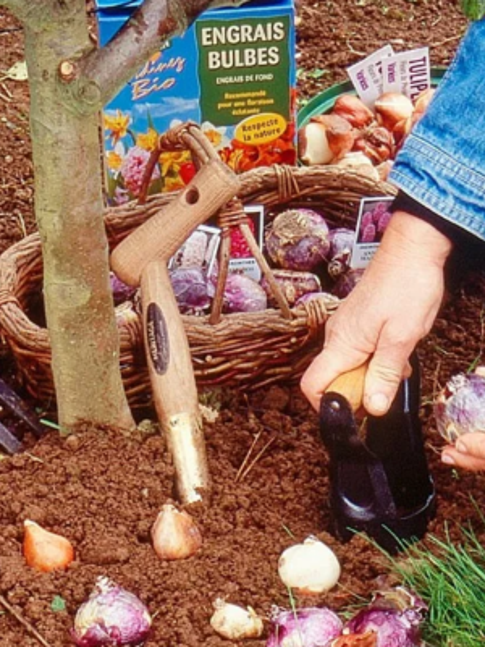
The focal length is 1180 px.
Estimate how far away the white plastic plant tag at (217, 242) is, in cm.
247.1
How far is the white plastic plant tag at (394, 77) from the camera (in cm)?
295.9
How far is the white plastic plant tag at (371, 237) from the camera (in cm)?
246.5
